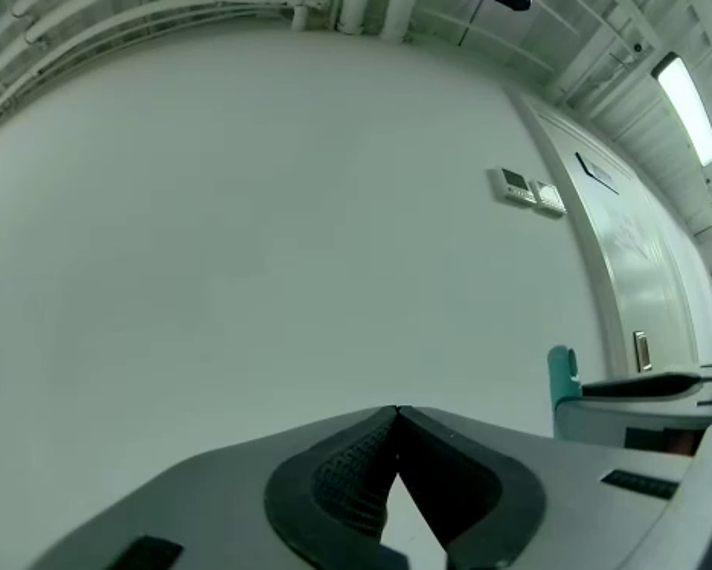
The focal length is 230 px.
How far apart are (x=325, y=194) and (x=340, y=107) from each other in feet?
0.840

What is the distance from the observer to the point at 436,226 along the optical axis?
0.346 metres

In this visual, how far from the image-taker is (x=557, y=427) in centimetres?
10.9

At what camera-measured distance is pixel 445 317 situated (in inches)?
11.55

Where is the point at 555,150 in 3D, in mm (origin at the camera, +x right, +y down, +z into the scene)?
(599, -439, 498)

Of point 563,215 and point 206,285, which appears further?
point 563,215

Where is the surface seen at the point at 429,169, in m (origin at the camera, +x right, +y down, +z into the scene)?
(0.130, -0.218, 0.391)

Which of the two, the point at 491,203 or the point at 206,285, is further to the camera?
the point at 491,203

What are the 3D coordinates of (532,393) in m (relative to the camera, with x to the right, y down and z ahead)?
(0.266, 0.169, 0.266)

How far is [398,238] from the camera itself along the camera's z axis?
0.328 m

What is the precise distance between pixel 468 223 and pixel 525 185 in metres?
0.232

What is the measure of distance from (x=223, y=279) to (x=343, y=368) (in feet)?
0.607

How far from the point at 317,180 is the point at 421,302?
24.4cm

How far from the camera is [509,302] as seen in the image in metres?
0.316

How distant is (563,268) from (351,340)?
0.455m

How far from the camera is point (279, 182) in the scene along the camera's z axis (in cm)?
34.0

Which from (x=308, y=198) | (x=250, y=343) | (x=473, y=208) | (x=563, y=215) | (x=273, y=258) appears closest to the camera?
(x=250, y=343)

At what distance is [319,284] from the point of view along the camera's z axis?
290mm

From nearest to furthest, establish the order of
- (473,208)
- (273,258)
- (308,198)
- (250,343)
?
(250,343) → (273,258) → (308,198) → (473,208)

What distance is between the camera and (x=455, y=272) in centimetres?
32.1

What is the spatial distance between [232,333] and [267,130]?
361mm

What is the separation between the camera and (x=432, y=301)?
11.81 inches
